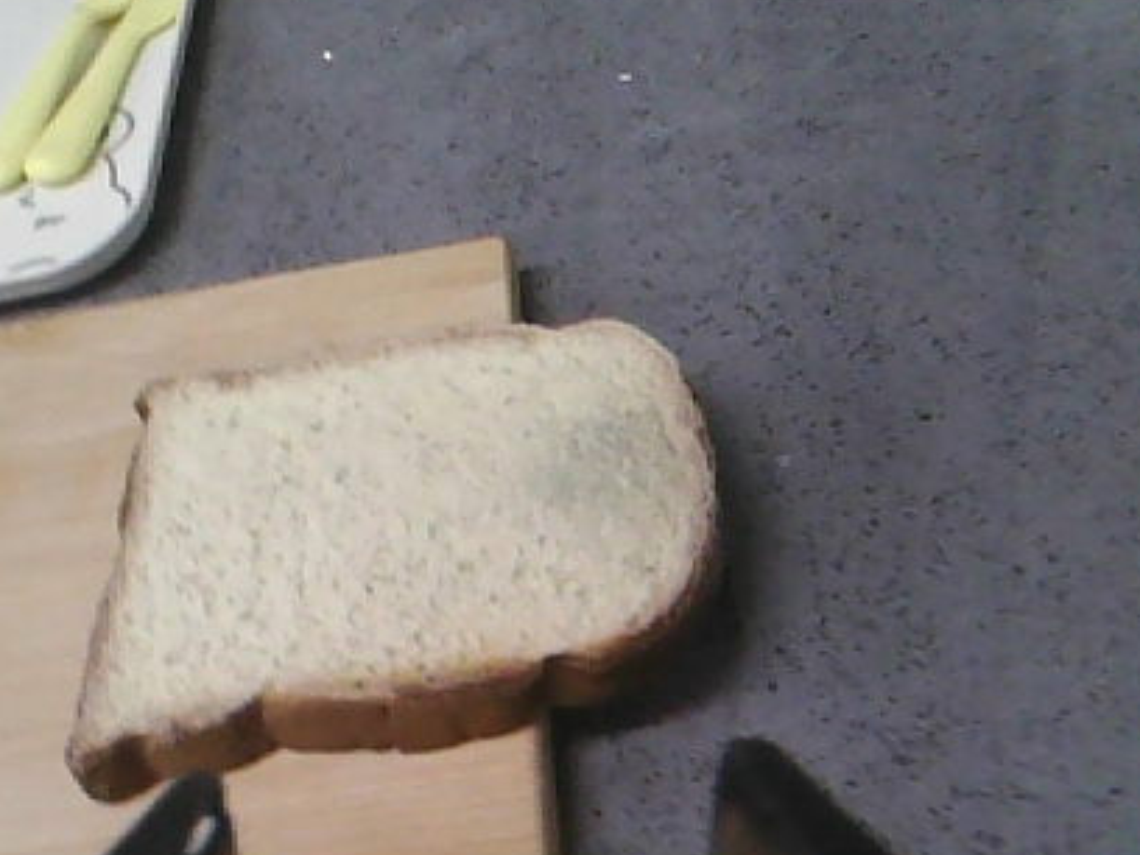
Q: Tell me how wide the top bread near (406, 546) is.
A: 13.6 centimeters
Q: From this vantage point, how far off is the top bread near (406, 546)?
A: 29.9 centimeters
